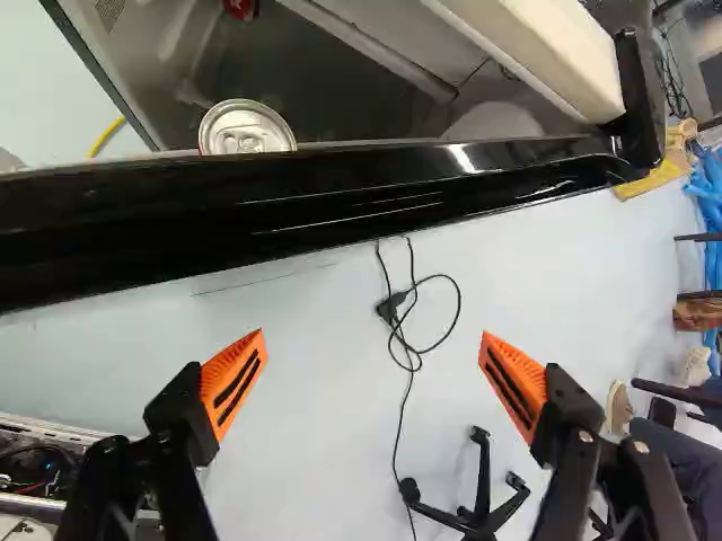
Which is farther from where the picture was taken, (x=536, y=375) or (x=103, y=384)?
(x=103, y=384)

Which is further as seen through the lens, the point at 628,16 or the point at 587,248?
the point at 587,248

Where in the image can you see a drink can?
[245,130]

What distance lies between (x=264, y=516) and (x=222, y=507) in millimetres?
133

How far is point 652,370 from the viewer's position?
69.97 inches

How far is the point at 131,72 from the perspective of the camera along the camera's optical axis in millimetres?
301

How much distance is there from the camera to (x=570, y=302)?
142.8cm

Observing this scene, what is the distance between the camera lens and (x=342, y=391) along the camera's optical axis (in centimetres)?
93.3

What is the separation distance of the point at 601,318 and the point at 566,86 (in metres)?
1.86

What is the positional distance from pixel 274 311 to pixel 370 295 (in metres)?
0.33

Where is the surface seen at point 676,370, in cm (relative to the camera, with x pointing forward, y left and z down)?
(191.7, -226.0, 67.3)

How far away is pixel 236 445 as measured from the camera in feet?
2.62

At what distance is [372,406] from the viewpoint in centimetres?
97.7

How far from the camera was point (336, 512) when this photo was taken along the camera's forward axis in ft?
3.01

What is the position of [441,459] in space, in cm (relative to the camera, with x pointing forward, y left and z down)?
(109.1, -28.7, 73.3)

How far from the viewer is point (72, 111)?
0.66 m

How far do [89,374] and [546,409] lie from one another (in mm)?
981

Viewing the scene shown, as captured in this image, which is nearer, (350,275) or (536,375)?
(536,375)
